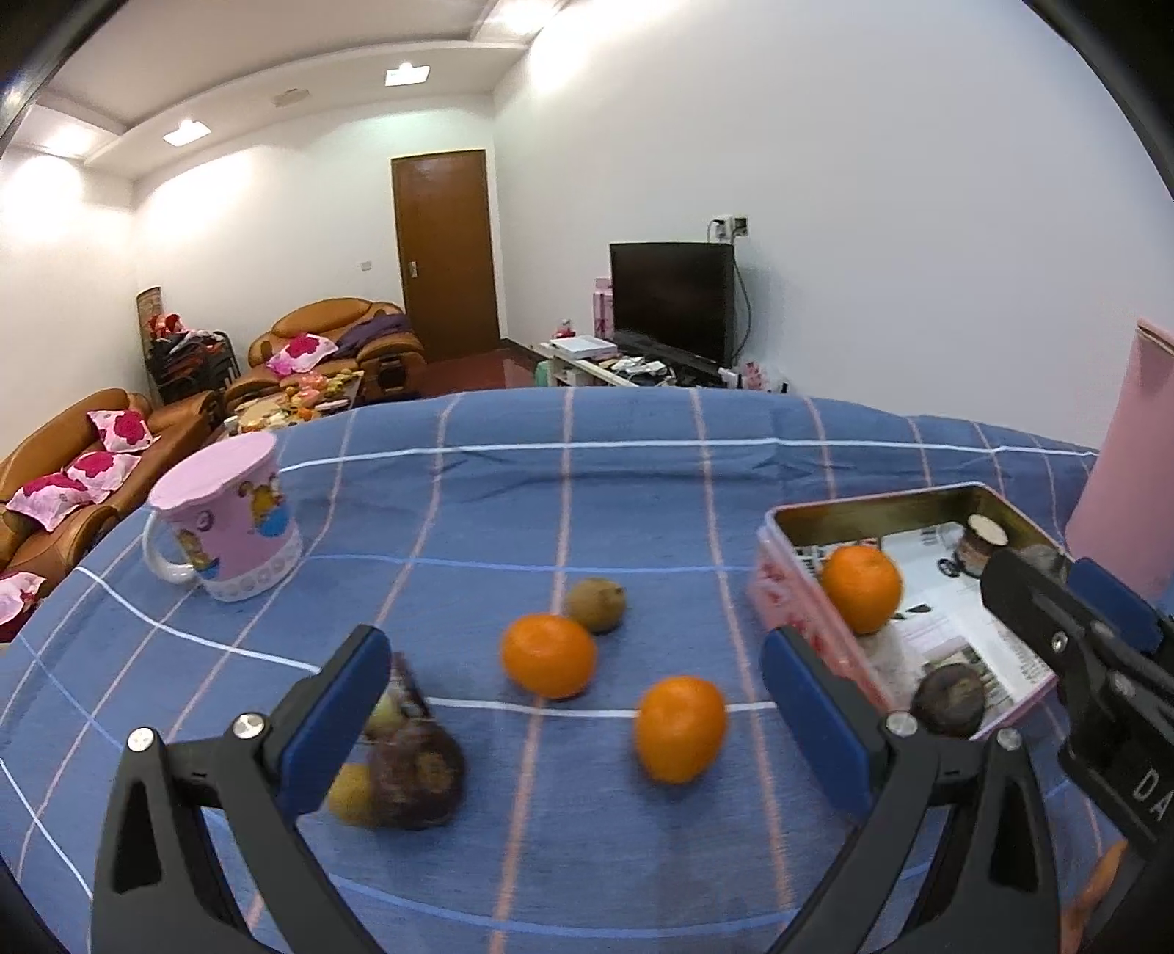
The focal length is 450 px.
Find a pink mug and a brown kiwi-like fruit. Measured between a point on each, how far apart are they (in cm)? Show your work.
Pink mug: pixel (228, 529), depth ≈ 20.9 cm
Brown kiwi-like fruit: pixel (596, 604), depth ≈ 20.1 cm
Gap in the image plane ≈ 21.7 cm
Depth gap = 20.9 − 20.1 = 0.8 cm
Total distance = √(gap in the image plane² + depth gap²) = √(21.7² + 0.8²) = 21.7 cm
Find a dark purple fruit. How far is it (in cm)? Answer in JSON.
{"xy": [415, 778], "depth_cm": 12.1}
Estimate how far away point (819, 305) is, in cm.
115.0
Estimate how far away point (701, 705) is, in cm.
14.0
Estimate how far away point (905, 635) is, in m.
0.181
